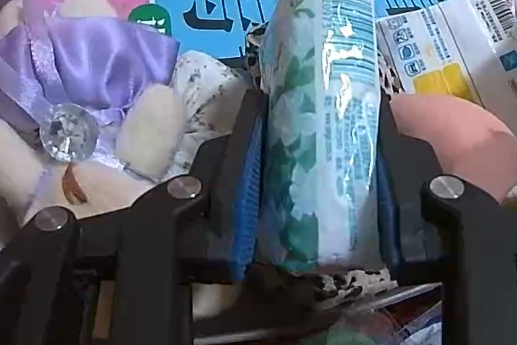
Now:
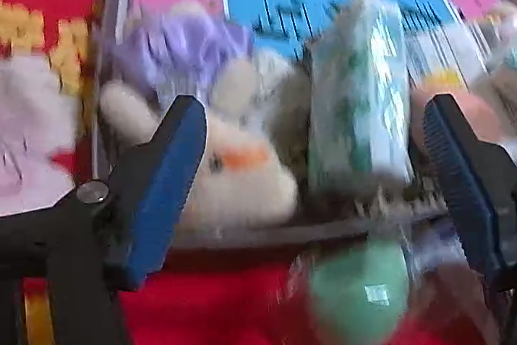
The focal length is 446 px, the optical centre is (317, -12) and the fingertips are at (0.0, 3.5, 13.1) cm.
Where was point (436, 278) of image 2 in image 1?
out of view
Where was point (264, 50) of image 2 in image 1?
[187, 60]
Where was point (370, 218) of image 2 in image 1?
[342, 298]
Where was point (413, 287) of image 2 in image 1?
out of view
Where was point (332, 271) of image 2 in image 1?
out of view
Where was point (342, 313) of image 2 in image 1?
out of view
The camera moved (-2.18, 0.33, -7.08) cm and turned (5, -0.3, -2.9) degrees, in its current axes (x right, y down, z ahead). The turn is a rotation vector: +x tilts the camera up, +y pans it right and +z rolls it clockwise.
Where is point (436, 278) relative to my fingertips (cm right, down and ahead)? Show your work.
In image 1: out of view, so can't triangulate
Depth ≈ 16.0 cm
Right of the camera ≈ 5.2 cm
Down from the camera ≈ 12.7 cm
Offset = (right, down, depth) - fingertips = (5.2, 12.7, 16.0) - (0.0, 3.5, 13.1) = (5.2, 9.2, 2.9) cm
Would closing now pinch that exact spot? no
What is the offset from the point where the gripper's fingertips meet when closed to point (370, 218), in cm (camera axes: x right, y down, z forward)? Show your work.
In image 1: (342, 298)
Lens distortion: too large to triangulate
Depth ≈ 15.7 cm
Right of the camera ≈ 2.1 cm
Down from the camera ≈ 9.0 cm
Offset = (right, down, depth) - fingertips = (2.1, 9.0, 15.7) - (0.0, 3.5, 13.1) = (2.1, 5.5, 2.6) cm
Would closing now pinch that exact spot? no
